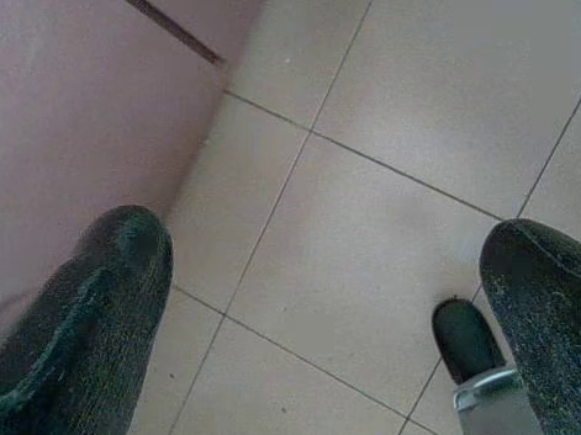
The distance from the camera to the spot at column 226, row 131 exceeds that to the spot at column 49, row 139 by 29.6 cm.
In this photo, of the spot at column 529, row 314 and the spot at column 326, row 147, the more distant one is the spot at column 326, row 147.
The spot at column 458, row 371 lies at roughly 61.8 cm from the camera.
Measured in 3D, the distance from the spot at column 458, row 371 to the spot at column 568, row 8 is 47.6 cm.
The distance between the lens and the spot at column 416, row 361 is 68.0 cm.
The distance separating the spot at column 416, row 361 and the spot at column 226, row 131 is roughly 42.8 cm.
Straight-line distance, the spot at column 529, row 314 to the spot at column 49, row 139: 44.9 cm.
